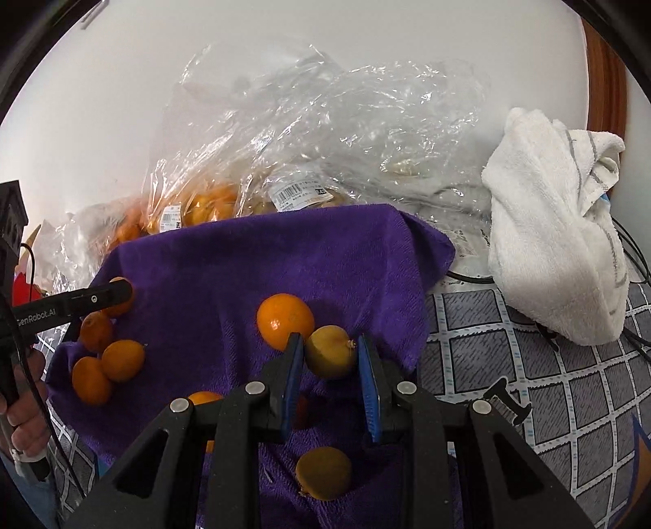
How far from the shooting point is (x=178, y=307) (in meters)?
0.187

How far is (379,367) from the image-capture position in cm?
9.0

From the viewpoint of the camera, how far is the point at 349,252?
177 millimetres

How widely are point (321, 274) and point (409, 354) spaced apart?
0.094 m

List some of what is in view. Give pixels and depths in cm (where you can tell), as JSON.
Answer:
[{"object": "yellow fruit", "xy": [330, 352], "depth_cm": 11.4}, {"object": "white cloth", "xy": [558, 220]}]

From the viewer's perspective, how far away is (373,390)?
78mm

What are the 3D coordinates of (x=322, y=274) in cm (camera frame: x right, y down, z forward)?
(-0.6, -0.1, 17.8)

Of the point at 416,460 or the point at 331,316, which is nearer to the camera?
the point at 416,460

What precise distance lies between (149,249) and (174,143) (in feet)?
0.524

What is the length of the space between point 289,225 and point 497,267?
0.153m

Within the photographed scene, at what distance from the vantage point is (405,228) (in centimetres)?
15.4

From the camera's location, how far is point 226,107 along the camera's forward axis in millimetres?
242

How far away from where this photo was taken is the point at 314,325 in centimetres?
13.9

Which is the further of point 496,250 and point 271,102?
point 271,102

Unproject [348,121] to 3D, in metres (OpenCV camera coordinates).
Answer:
(0.018, -0.160, 0.222)

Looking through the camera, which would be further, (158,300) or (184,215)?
(184,215)

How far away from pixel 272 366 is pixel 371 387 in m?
0.039

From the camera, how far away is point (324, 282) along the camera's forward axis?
0.174m
